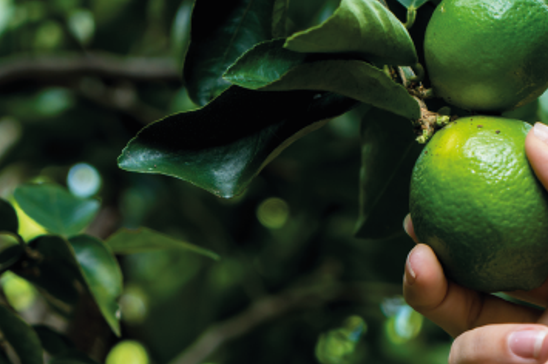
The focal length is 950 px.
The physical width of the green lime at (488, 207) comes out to 6.1 cm.
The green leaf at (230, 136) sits 31.4 cm from the camera.
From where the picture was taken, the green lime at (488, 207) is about 31.2 cm away.
